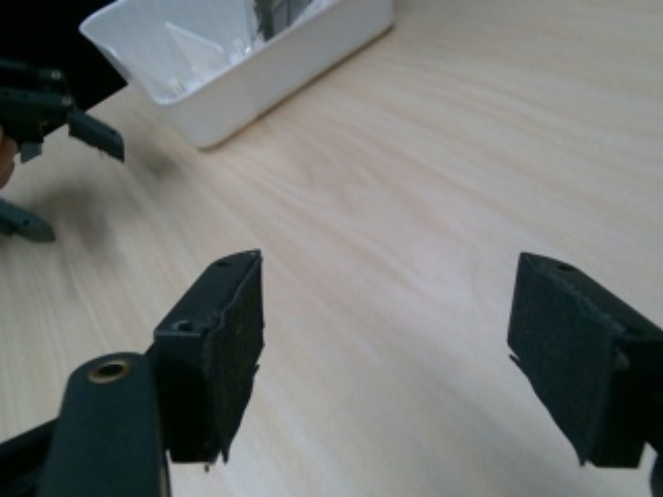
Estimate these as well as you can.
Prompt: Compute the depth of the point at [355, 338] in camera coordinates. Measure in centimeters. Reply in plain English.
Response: The point at [355, 338] has a depth from the camera of 20.7 cm.

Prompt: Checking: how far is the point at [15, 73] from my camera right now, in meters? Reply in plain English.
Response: The z-distance from the camera to the point at [15, 73] is 0.303 m.

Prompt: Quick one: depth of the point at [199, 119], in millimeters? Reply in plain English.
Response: Relative to the camera, the point at [199, 119] sits at a depth of 333 mm.

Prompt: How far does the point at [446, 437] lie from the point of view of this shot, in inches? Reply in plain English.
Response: The z-distance from the camera to the point at [446, 437] is 6.6 in.

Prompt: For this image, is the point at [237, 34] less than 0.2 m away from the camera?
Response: no

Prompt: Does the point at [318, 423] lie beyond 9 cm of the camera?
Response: yes

